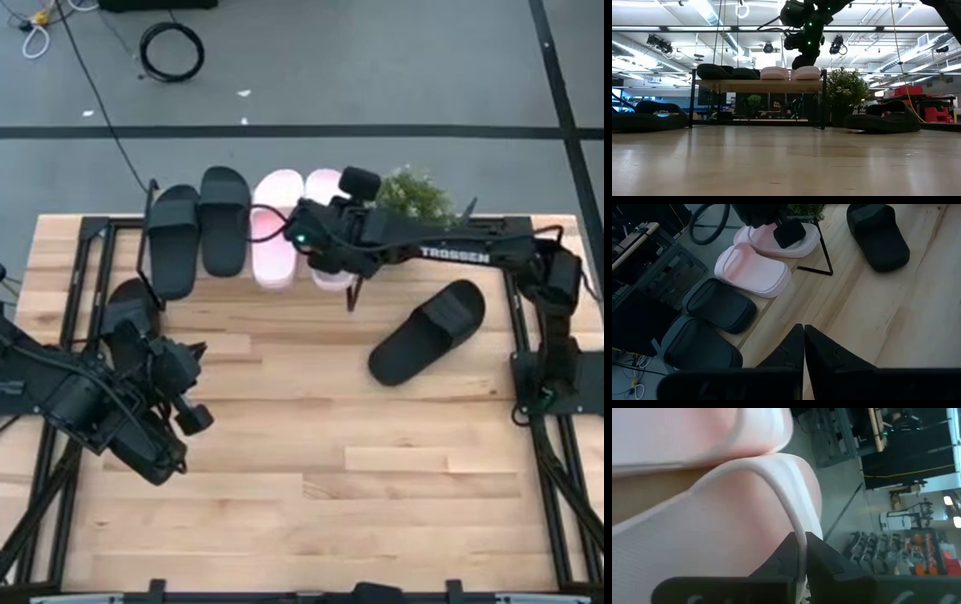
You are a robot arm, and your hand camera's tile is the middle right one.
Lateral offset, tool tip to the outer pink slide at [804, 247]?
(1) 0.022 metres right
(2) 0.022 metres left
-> (1)
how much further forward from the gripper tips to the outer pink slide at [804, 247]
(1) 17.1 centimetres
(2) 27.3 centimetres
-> (2)
